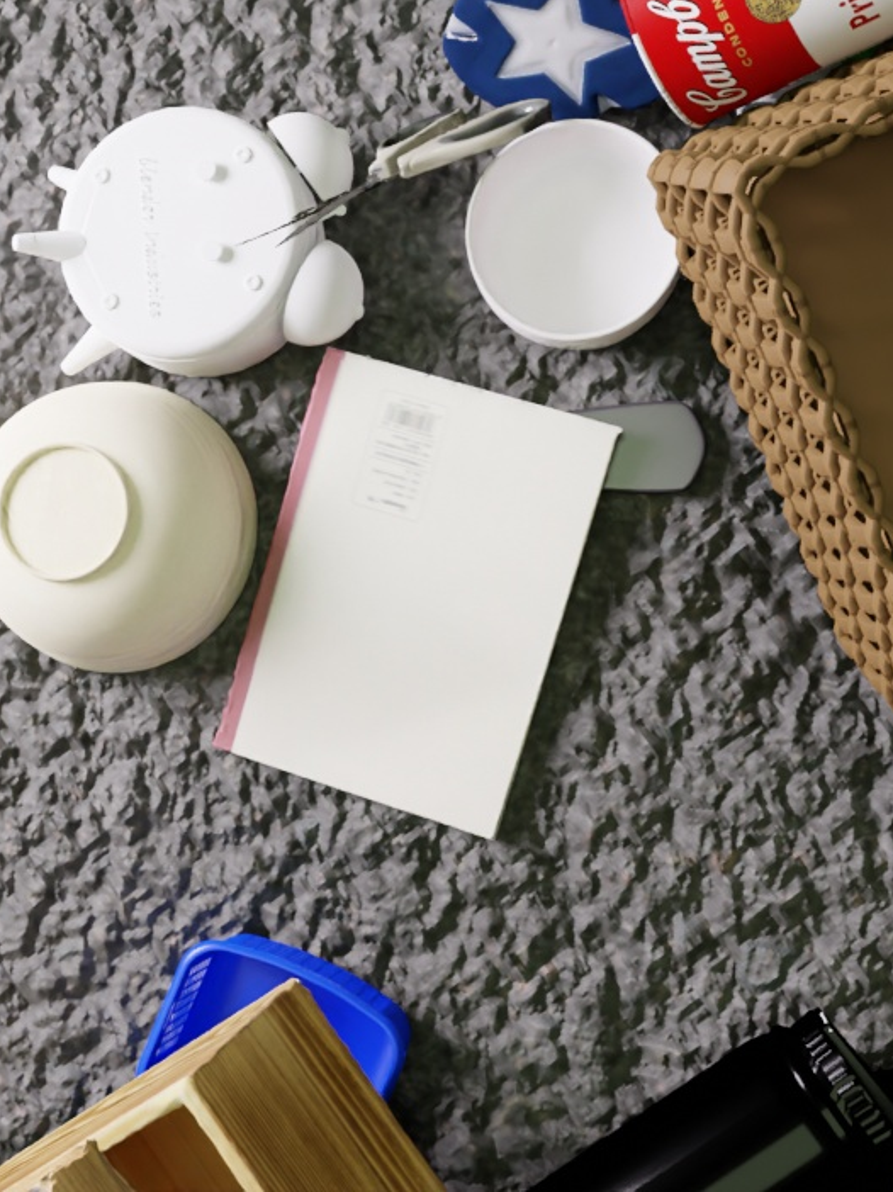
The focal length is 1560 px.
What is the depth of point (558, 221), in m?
0.718
